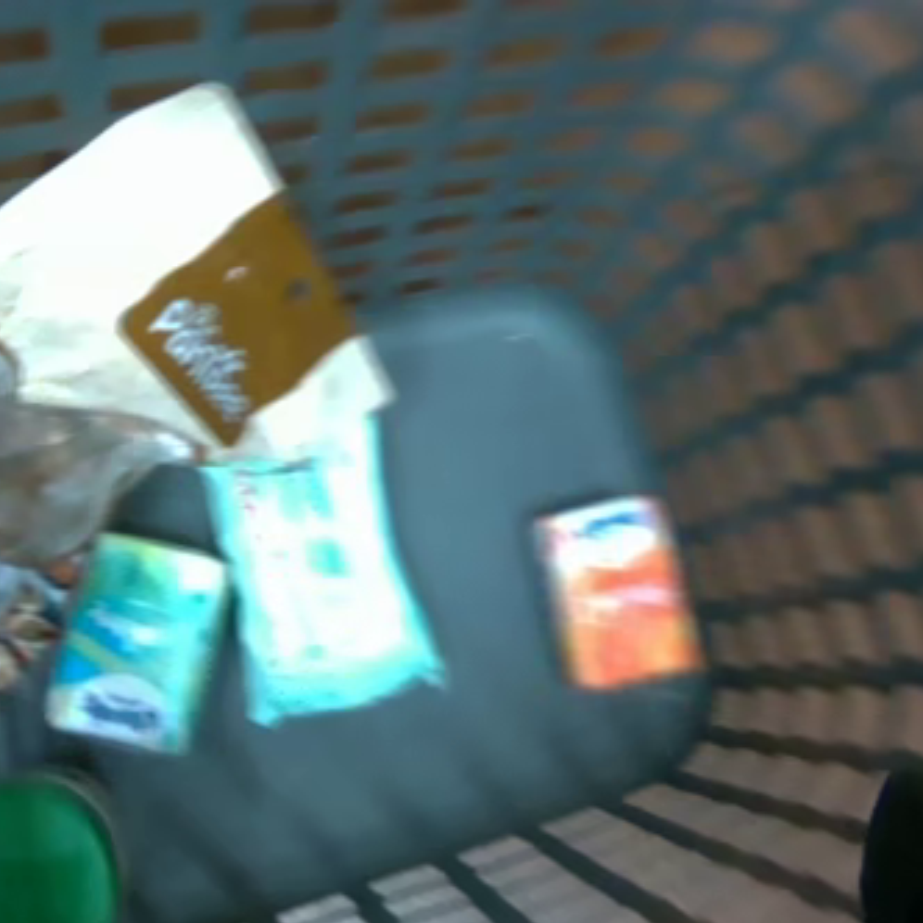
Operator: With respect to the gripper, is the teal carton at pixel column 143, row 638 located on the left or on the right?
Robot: My answer: left.
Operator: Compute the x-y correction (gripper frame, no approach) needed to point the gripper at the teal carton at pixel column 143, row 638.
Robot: Move 81 millimetres left and 123 millimetres down.
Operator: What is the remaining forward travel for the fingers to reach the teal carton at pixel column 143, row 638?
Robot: Around 212 millimetres to go.
